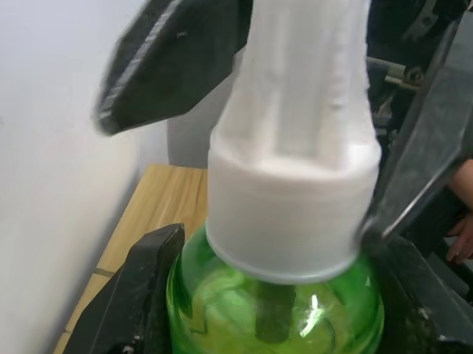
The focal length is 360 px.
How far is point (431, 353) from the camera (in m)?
0.057
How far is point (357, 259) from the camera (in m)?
0.063
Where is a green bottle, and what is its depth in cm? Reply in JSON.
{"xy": [281, 189], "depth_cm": 5.2}
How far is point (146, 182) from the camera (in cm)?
52.2
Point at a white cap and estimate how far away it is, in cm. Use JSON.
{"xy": [293, 157], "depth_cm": 5.3}
